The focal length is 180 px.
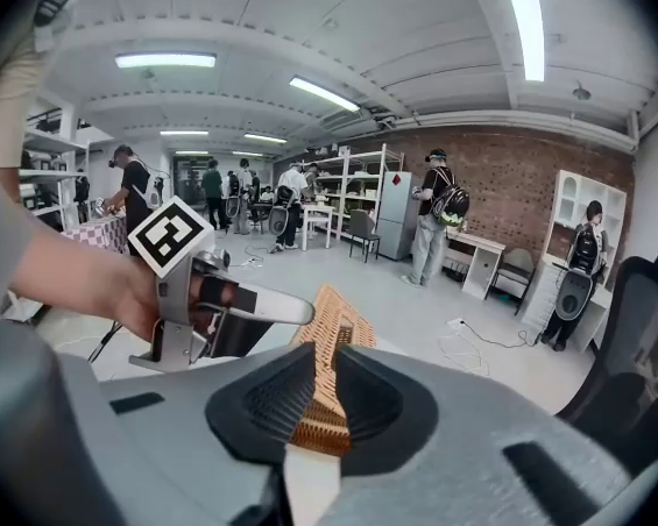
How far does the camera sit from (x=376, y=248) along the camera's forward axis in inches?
128.67

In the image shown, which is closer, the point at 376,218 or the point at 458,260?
the point at 458,260

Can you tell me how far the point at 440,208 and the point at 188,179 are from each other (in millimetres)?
7407

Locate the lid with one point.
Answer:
(329,315)

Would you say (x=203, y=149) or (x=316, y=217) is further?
(x=203, y=149)

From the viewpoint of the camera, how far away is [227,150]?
5.119 m

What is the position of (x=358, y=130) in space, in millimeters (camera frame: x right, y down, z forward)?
(690, -3057, 3494)

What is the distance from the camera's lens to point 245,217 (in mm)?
3770

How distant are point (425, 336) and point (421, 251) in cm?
106.8

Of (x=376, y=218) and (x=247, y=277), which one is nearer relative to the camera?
(x=247, y=277)

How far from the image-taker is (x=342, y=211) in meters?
3.873

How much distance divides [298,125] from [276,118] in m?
0.683

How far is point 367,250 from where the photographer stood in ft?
9.362

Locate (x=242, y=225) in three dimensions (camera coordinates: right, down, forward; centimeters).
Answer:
(-200.7, -88.2, 381.1)

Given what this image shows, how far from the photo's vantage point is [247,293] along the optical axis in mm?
158

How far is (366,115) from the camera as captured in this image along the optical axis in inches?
113.25

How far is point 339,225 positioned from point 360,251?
0.995 meters

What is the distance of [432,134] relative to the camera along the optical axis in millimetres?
2491
